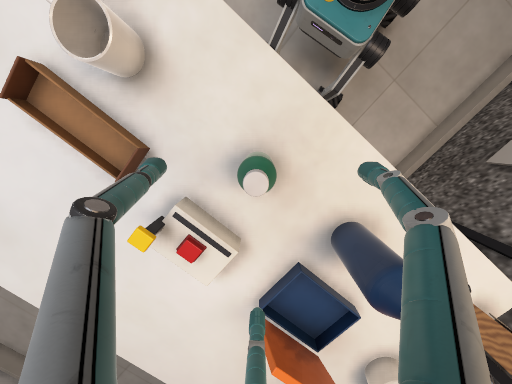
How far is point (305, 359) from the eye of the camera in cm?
34.9

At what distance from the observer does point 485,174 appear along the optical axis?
26.69 inches

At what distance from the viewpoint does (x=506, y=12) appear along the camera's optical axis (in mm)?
867

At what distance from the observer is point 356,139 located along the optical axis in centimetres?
33.0

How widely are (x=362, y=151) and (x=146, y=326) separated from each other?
56.8cm

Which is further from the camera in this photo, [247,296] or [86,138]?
[247,296]

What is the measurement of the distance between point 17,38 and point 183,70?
255mm

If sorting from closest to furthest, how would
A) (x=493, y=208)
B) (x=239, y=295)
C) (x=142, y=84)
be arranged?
1. (x=142, y=84)
2. (x=239, y=295)
3. (x=493, y=208)

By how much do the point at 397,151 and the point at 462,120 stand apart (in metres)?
0.260

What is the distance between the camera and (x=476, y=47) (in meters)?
0.903

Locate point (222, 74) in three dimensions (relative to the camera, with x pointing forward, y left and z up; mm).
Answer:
(311, 52, 182)

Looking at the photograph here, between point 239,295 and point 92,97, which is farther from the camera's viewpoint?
point 239,295

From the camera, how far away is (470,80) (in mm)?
937

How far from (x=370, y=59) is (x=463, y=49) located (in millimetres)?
666

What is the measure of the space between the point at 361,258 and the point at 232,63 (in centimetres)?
34.1

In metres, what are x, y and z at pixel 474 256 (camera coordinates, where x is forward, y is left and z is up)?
(0.379, -0.414, -0.122)

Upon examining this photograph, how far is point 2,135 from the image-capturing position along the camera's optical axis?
344mm

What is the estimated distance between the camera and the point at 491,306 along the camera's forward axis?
1.333ft

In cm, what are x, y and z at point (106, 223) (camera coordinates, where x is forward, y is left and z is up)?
(7.4, 5.5, -1.2)

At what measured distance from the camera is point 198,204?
1.203 feet

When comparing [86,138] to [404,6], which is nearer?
[86,138]

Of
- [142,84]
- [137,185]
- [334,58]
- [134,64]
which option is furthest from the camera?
[334,58]
